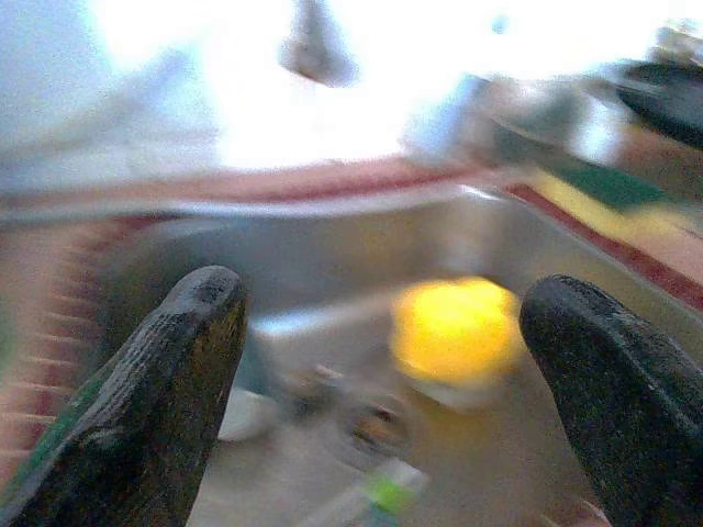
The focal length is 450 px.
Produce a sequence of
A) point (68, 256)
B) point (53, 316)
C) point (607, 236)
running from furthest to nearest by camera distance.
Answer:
point (607, 236), point (68, 256), point (53, 316)

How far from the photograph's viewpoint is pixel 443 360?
0.39 meters

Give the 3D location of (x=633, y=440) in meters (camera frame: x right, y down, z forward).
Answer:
(0.042, 0.027, 0.067)

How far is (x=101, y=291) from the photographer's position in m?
0.30

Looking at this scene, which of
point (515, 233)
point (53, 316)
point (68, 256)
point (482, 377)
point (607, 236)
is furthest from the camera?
point (515, 233)

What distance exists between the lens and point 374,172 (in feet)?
1.52

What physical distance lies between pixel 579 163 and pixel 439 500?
1.092ft

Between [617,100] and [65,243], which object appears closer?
[65,243]

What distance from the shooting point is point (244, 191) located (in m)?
0.42

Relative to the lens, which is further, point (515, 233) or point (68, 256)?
point (515, 233)

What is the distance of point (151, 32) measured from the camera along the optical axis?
1.204 ft

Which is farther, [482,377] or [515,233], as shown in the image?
[515,233]

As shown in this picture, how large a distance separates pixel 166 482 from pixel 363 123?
1.492ft

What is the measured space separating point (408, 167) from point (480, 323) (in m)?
0.18

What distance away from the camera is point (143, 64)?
0.38 metres

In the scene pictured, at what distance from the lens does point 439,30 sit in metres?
0.46

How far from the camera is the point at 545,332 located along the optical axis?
0.09m

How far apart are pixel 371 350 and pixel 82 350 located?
274 mm

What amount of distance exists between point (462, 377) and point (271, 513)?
189 mm

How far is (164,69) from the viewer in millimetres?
385

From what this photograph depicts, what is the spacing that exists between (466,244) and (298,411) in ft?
0.80

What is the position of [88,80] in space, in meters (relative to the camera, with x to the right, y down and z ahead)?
(-0.224, -0.150, 0.368)

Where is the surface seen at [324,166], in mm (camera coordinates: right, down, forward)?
(-34, -100, 475)
